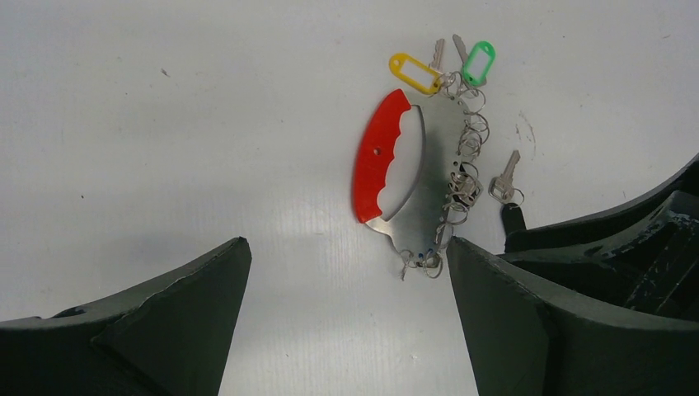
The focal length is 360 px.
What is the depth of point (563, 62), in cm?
35.9
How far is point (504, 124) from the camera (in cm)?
33.3
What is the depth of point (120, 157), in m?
0.25
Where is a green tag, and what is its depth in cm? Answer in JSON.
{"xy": [481, 57], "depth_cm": 33.1}
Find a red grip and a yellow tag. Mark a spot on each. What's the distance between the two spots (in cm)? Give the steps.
Red grip: pixel (374, 156), depth ≈ 29.0 cm
Yellow tag: pixel (418, 76), depth ≈ 31.2 cm
Gap in the image plane ≈ 8.3 cm
Depth gap = 31.2 - 29.0 = 2.2 cm
Distance = sqrt(gap in the image plane^2 + depth gap^2) = sqrt(8.3^2 + 2.2^2) = 8.6 cm
